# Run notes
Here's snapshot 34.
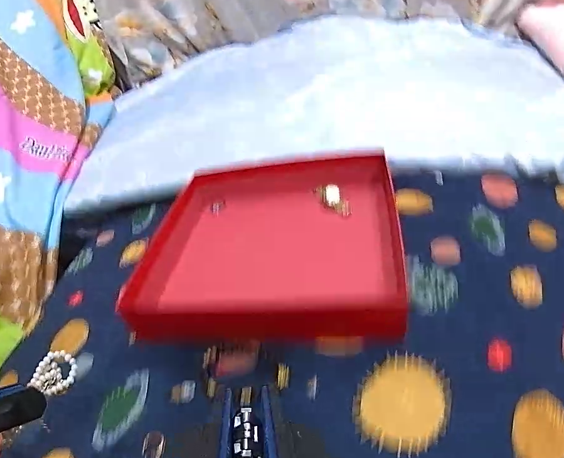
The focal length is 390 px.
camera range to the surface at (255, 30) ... 1122mm.
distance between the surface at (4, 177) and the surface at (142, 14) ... 803mm.
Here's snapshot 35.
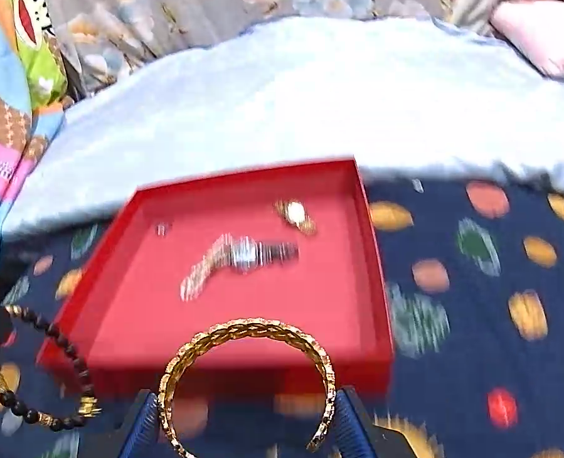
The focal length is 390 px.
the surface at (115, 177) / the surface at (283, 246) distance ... 275mm.
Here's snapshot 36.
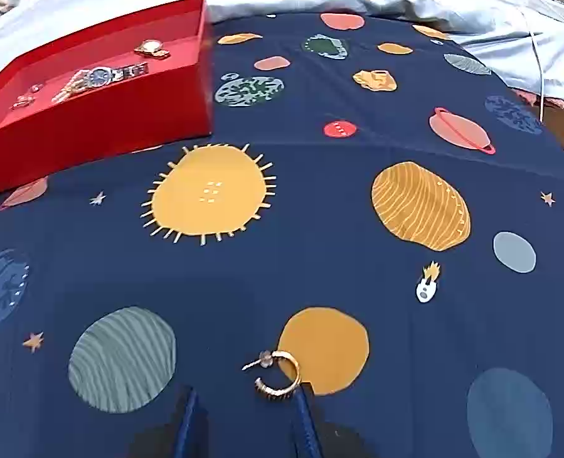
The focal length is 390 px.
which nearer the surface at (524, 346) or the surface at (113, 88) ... The surface at (524, 346).
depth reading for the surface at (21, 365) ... 139mm.
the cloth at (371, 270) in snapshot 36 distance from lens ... 161mm.
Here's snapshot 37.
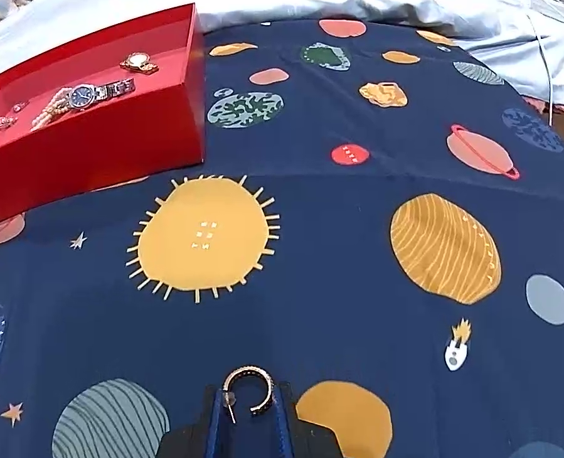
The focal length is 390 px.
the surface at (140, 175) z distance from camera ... 206mm.
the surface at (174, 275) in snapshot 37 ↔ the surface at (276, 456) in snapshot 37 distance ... 86mm.
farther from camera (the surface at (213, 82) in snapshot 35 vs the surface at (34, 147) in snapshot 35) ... The surface at (213, 82) in snapshot 35.
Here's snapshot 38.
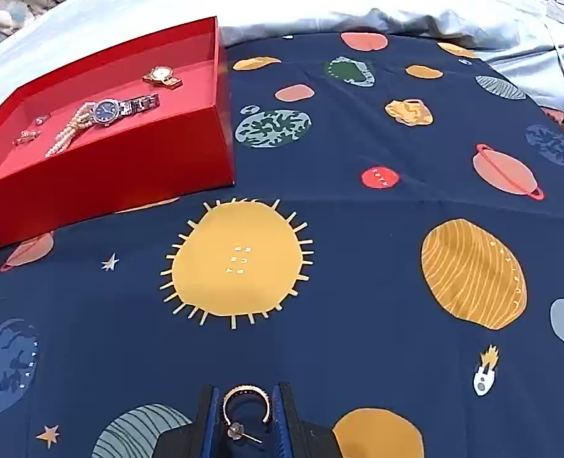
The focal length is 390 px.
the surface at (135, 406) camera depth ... 131mm.
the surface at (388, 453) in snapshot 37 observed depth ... 103mm.
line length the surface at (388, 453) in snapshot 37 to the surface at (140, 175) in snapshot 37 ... 182mm.
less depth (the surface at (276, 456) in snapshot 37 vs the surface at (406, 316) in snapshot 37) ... The surface at (276, 456) in snapshot 37.
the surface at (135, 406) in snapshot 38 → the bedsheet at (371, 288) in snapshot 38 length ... 107mm.
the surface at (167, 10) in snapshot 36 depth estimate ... 370mm.
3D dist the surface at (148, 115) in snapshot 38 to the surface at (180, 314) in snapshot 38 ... 211mm.
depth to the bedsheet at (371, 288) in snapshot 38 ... 157mm.
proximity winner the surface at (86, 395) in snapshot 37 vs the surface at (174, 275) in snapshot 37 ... The surface at (86, 395) in snapshot 37.
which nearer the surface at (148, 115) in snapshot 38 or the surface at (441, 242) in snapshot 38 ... The surface at (441, 242) in snapshot 38.
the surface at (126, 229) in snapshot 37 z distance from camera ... 182mm.
